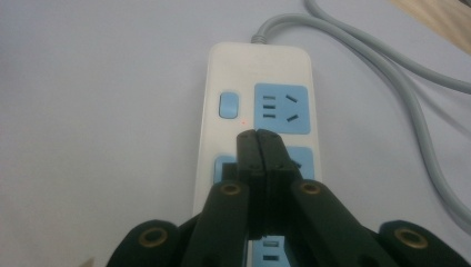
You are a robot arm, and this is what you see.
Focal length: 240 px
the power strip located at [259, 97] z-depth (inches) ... 6
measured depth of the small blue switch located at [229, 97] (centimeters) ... 15
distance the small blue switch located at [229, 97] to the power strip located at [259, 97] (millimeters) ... 19
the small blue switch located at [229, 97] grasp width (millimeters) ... 11
